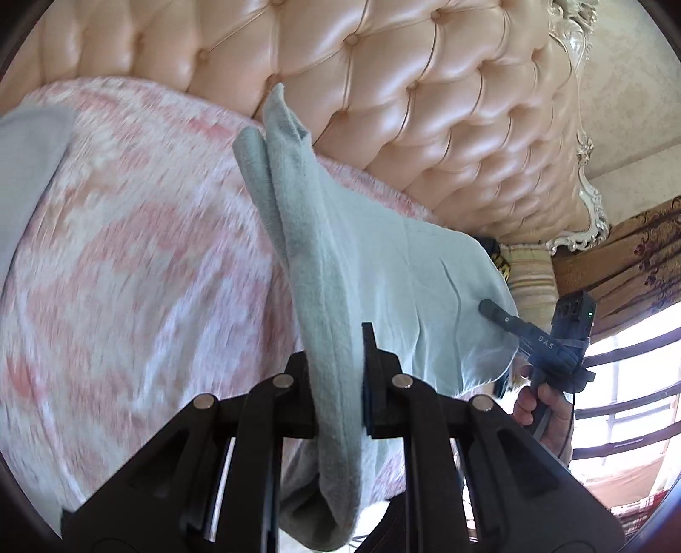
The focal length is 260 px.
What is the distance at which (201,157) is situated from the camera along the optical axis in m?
0.304

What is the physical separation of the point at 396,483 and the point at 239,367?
0.343m

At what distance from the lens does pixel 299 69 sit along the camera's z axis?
1.170 feet

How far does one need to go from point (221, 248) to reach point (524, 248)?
108.8 centimetres

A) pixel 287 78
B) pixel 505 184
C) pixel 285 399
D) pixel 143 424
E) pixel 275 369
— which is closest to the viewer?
pixel 285 399

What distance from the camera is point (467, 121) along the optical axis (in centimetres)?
43.6

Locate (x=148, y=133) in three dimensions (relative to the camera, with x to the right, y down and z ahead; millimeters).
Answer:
(-273, -194, 253)

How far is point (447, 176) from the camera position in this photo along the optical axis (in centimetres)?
58.3

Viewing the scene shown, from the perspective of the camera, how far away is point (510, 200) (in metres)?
0.658

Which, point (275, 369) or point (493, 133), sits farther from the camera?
point (493, 133)

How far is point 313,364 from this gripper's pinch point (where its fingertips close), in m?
0.053

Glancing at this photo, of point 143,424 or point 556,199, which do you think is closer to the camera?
point 143,424

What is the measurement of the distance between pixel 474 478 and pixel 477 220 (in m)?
0.851

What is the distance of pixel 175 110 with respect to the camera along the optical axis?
0.293 m

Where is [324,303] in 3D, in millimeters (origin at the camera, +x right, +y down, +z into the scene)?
(-6, 10, 86)

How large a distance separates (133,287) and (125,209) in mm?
92

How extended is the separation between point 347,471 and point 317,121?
1.736 feet

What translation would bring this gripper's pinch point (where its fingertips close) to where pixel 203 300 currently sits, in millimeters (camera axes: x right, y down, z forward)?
(-151, -4, 123)

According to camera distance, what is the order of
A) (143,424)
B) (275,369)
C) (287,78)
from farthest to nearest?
(287,78)
(275,369)
(143,424)

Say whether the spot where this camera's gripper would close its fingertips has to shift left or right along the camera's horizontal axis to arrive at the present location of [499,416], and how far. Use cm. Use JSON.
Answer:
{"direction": "right", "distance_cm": 4.5}

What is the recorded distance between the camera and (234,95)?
0.384 metres

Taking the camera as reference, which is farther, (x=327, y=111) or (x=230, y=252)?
(x=327, y=111)

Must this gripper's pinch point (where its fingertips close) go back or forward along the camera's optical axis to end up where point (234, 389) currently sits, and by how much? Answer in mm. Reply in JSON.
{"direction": "forward", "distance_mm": 116}

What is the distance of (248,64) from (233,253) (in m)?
0.350

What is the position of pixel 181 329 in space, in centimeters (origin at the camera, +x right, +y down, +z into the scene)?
(-16.6, 5.8, 22.7)

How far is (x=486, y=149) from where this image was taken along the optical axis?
491 millimetres

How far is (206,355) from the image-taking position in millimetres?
236
